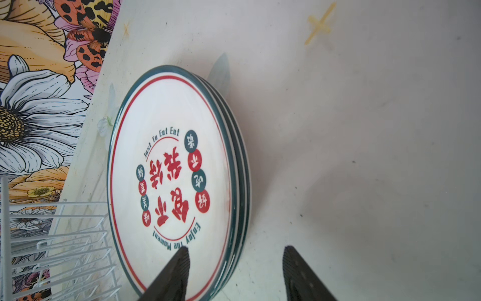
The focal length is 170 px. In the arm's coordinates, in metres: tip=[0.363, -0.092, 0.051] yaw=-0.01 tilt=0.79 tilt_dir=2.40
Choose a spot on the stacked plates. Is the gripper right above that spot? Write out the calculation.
Stacked plates: at (169, 169)
Spot straight below the gripper: (243, 248)
Error right in the image: about -0.093 m
Error up in the image: about 0.043 m
Image right, in the arm's axes = (cos(yaw), sin(yaw)) = (cos(-0.01), sin(-0.01)) = (1.000, -0.010)
Image up, in the arm's axes = (-sin(yaw), cos(yaw)) = (0.010, 1.000)
Move = error right * image right + error up * image up = -0.093 * (1.000, -0.010) + 0.043 * (0.010, 1.000) = (-0.093, 0.044) m
New position = tip + move = (0.363, -0.092) + (-0.093, 0.044) = (0.270, -0.048) m
Distance to move = sqrt((-0.093)^2 + 0.044^2) = 0.103 m
Lined up (within 0.02 m)? 0.103 >= 0.02, so no
